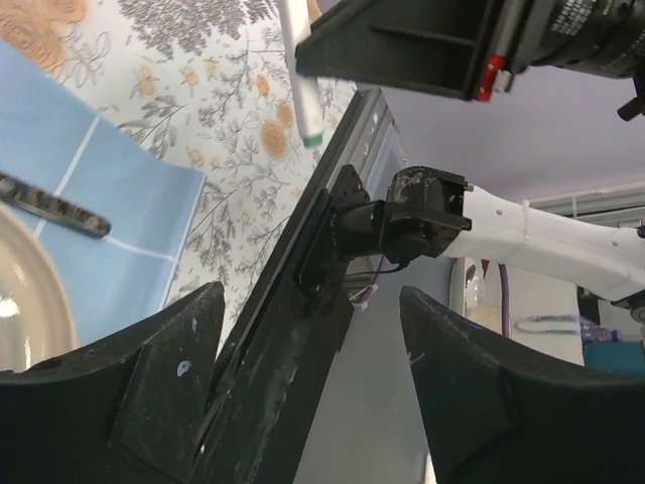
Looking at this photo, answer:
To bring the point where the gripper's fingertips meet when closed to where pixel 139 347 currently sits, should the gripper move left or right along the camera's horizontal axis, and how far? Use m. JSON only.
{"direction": "left", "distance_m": 0.037}

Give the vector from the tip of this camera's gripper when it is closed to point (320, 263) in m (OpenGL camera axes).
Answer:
(0.008, -0.002, -0.286)

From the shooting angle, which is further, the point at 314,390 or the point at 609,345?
the point at 609,345

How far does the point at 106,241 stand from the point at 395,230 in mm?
254

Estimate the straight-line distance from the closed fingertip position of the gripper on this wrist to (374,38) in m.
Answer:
0.12

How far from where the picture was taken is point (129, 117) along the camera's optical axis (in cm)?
27.3

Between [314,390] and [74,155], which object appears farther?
[314,390]

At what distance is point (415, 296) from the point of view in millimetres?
127

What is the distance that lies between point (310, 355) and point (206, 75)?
284 mm

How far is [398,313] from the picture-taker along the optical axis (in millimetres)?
605

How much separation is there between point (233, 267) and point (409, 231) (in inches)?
6.66

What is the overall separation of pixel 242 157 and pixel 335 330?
0.22 metres

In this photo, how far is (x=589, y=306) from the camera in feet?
7.76

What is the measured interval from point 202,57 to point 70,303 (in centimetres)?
23.4

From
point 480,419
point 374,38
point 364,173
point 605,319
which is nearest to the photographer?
point 480,419

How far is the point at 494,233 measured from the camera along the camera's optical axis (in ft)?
1.23

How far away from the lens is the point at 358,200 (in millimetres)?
524

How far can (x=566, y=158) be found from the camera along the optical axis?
0.62m

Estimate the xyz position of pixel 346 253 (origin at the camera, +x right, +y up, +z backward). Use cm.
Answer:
(3.6, -0.9, -45.6)

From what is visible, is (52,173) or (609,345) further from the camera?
(609,345)

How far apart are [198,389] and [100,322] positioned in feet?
0.49

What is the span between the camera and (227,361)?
1.049ft

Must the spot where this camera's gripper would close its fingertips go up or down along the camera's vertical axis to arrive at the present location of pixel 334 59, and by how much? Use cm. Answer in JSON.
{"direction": "up", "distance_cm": 10.0}

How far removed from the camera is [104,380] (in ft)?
0.22

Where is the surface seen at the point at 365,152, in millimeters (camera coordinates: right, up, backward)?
(73, 134, -572)

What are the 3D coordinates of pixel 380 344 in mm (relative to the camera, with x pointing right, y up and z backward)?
(91, -136, -545)

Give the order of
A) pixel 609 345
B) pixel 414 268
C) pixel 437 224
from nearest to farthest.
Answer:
1. pixel 437 224
2. pixel 414 268
3. pixel 609 345
